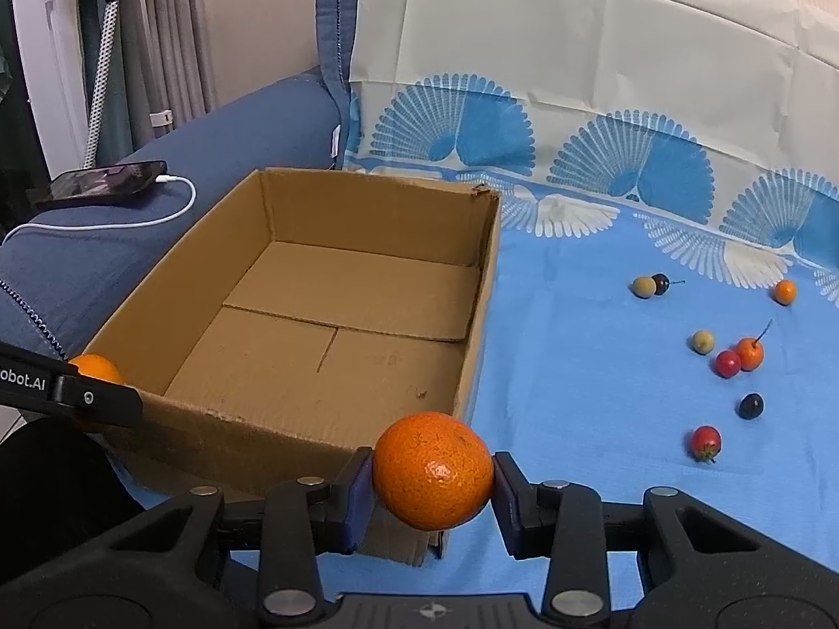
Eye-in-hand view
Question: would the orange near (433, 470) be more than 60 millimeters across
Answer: No.

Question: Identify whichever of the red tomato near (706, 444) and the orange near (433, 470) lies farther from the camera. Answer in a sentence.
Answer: Comparing the orange near (433, 470) and the red tomato near (706, 444), the more distant object is the red tomato.

